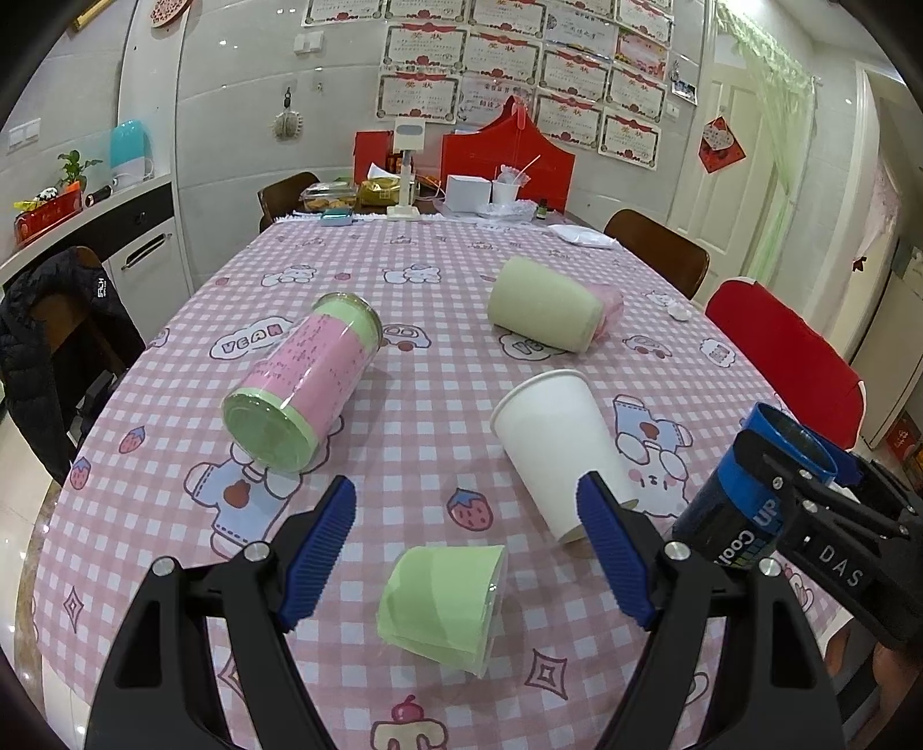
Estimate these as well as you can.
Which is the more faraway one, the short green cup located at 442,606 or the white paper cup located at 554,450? The farther one is the white paper cup.
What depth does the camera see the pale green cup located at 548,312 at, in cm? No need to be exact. Somewhere near 33 centimeters.
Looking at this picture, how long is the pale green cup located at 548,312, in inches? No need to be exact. Around 4 inches long.
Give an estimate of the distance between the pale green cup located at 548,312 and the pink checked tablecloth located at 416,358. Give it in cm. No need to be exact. It comes to 13 centimeters.
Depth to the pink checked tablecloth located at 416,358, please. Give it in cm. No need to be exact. Depth: 32 centimeters.
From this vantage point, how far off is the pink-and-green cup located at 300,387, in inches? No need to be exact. About 7 inches from the camera.
